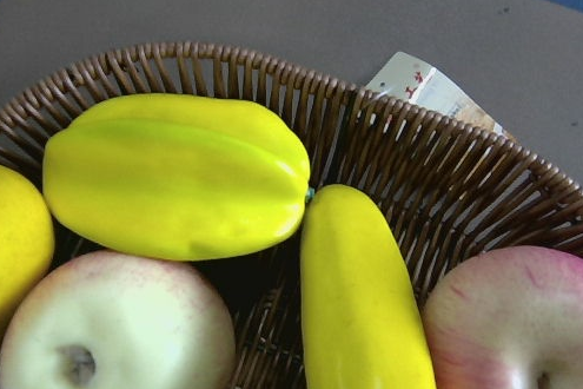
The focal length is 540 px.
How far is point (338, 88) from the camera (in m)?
0.22
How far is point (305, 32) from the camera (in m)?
0.27
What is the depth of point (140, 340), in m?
0.18
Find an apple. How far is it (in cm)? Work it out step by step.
Location: (118, 356)
Endpoints: (2, 347), (226, 383)
Size in the image = √((226 − 2)² + (383 − 347)²) = 227 px
Actual size ≈ 7.7 cm
Depth = focal length × actual size / size in the image = 540 × 7.7 / 227 = 18.3 cm
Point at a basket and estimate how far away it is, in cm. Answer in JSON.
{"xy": [461, 191], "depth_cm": 23.2}
